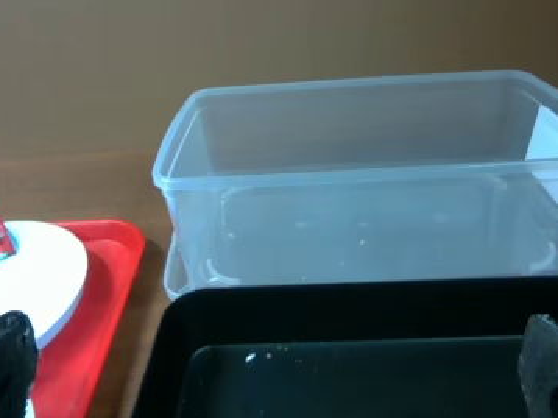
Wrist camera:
[request] How much approach distance remains between the fingertips and the white plate at (30, 284) (centimetres)?
[reply] I'd say 24.0 cm.
[request] Where's the white plate at (30, 284) relative to the claw, left or right?
[reply] Easy: left.
